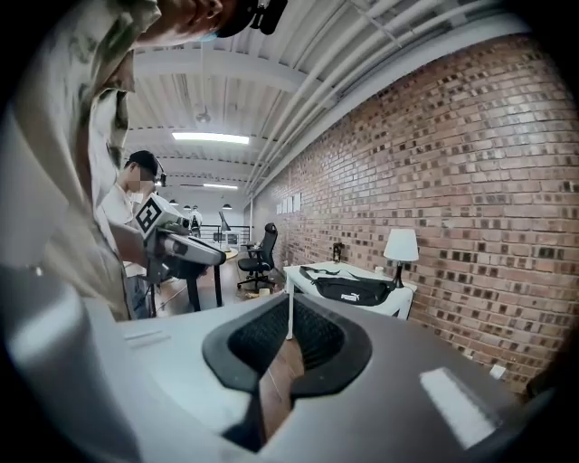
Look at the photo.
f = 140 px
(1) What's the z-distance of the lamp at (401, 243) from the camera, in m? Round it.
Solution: 0.7
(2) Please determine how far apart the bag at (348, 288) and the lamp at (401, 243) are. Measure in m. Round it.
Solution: 0.4
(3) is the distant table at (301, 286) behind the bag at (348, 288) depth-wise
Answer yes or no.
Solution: yes
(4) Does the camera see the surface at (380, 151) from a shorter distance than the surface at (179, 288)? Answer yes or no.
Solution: yes
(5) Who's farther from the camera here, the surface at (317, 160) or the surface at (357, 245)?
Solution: surface at (317, 160)
